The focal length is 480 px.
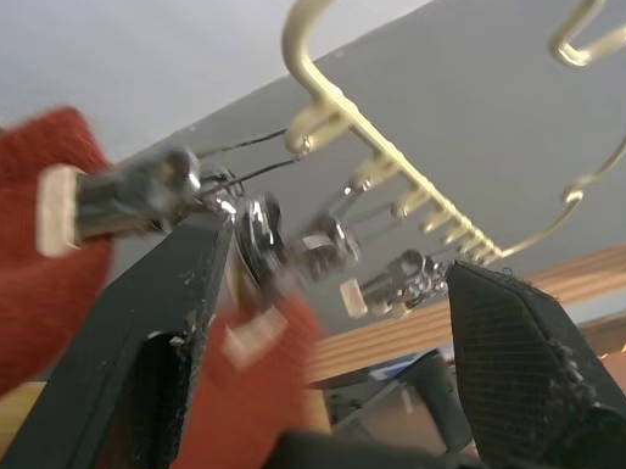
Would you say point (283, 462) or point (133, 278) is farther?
point (133, 278)

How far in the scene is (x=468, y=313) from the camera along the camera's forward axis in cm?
9.9

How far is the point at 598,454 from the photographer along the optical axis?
6.4 centimetres

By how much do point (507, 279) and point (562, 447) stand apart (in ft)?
0.106

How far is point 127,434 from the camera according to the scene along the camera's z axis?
2.43 inches

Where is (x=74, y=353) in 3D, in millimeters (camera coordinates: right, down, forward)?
(-31, 16, 62)

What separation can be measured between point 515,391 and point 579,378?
1.3 cm

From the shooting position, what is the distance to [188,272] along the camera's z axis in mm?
75

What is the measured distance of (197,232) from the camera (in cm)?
8.6

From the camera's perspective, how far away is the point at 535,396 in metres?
0.073

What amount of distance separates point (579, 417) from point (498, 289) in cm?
2.9

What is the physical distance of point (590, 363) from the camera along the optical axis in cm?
6.9

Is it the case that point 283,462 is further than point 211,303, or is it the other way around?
point 211,303

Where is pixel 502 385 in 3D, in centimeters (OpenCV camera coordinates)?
(3.3, 2.6, 8.1)

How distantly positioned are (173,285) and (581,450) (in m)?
0.063

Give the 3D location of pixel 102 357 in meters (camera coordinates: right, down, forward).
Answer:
(-0.027, 0.016, 0.061)

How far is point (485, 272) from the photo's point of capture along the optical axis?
3.84 inches

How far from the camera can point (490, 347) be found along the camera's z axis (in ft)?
0.287
